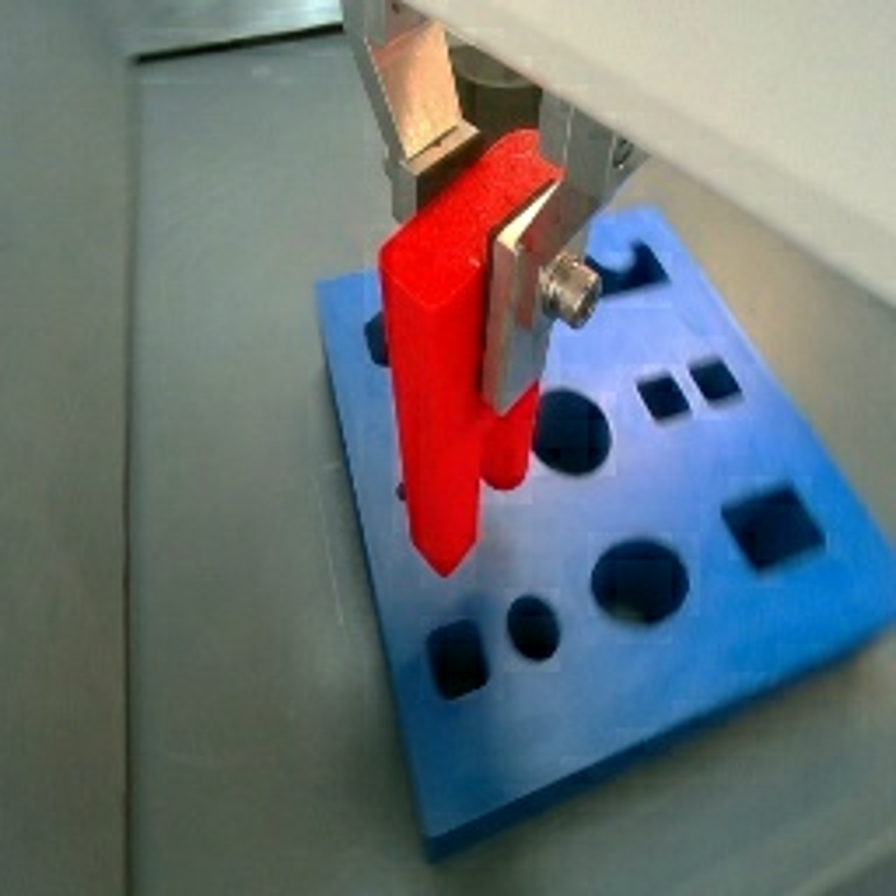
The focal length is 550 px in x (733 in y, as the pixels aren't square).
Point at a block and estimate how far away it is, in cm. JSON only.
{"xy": [649, 575], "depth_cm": 26.2}
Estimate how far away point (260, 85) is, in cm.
52.2
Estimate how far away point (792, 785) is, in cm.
24.8
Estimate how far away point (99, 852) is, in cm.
21.5
